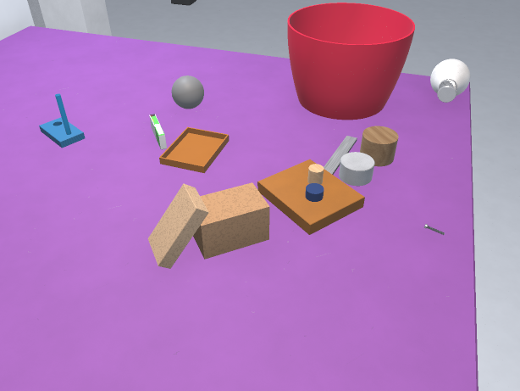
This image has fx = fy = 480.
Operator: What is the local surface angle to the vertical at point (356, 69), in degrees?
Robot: 7
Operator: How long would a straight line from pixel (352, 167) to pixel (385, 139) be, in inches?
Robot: 2.6
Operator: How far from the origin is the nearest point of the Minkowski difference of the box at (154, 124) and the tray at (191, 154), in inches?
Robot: 0.3
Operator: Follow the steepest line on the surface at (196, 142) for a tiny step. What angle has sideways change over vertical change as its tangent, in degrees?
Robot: 90
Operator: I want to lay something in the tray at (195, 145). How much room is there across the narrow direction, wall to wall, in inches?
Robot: 2.3
